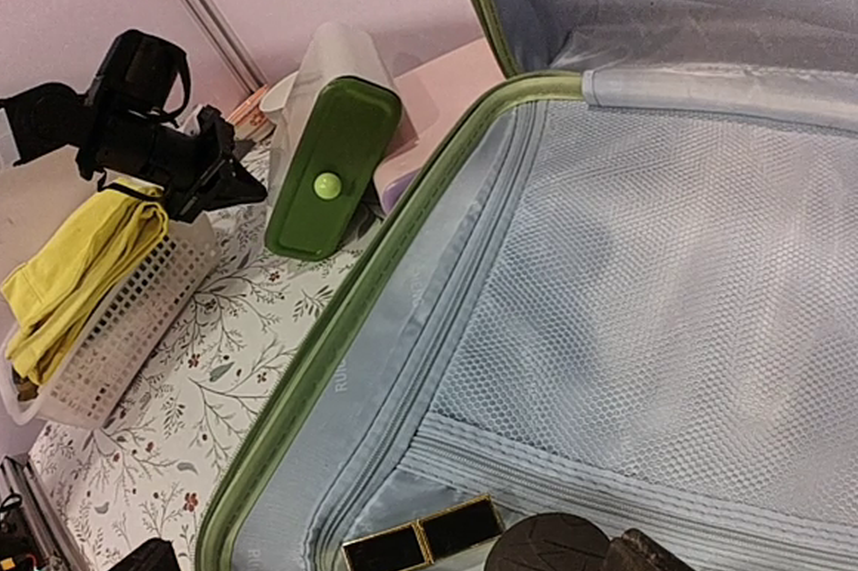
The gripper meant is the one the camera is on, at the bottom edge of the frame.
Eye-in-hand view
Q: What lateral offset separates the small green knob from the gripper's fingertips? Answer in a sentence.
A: The TCP must translate sideways to align with the small green knob, by 53 millimetres to the left.
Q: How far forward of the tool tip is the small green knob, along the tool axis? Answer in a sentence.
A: The along-axis distance from the fingertips to the small green knob works out to 379 millimetres.
